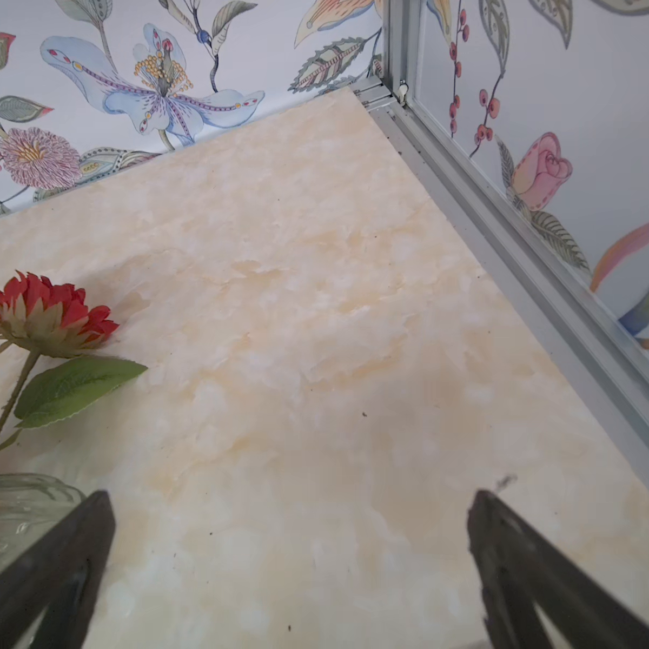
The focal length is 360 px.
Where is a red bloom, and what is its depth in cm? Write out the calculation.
Pixel: (37, 314)
Opposite edges: (38, 351), (56, 285)
Span in the image = sqrt((56 - 38)^2 + (351 - 285)^2) = 68 px
Actual span: about 5.2 cm
Depth = focal length * actual span / span in the image = 360 * 5.2 / 68 = 27.5 cm
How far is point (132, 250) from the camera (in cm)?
37.1
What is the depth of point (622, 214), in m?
0.252
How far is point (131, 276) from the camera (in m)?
0.353
